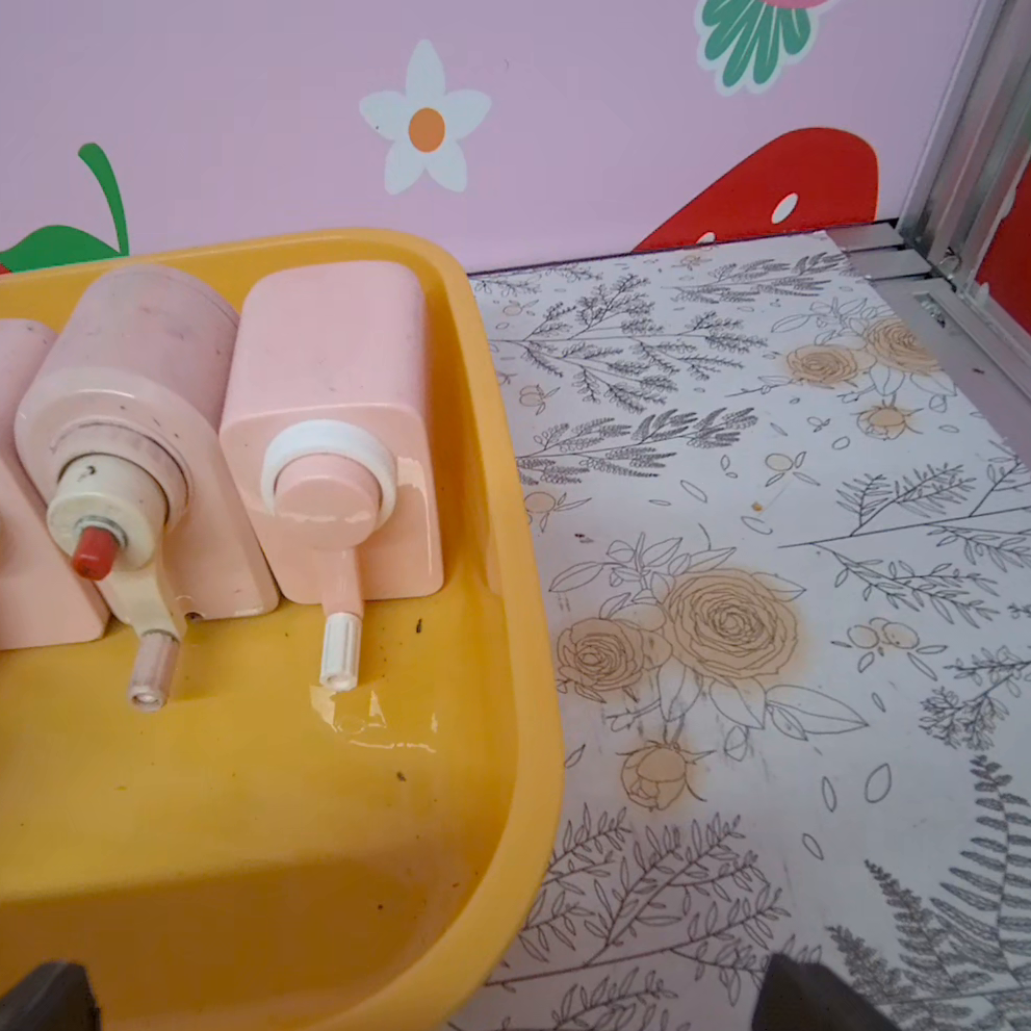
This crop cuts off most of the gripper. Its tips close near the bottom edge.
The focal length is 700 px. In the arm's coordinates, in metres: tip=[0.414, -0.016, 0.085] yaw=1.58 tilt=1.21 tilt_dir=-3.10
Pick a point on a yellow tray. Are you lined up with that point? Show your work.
Yellow tray: pixel (278, 851)
Spot straight below the gripper: (425, 1012)
Gap right in the image ≈ -0.046 m
Gap up in the image ≈ 0.055 m
Image right, in the arm's axes = (cos(yaw), sin(yaw)) = (cos(1.58), sin(1.58)) = (-0.009, 1.000)
Image up, in the arm's axes = (-sin(yaw), cos(yaw)) = (-1.000, -0.009)
Move = gap right · image right + gap up · image up = -0.046 · (-0.009, 1.000) + 0.055 · (-1.000, -0.009) = (-0.055, -0.046) m
New position = tip + move = (0.414, -0.016) + (-0.055, -0.046) = (0.359, -0.062) m
Length of the move = √((-0.055)² + (-0.046)²) = 0.072 m
Lined up (within 0.02 m)? 0.072 ≥ 0.02, so no
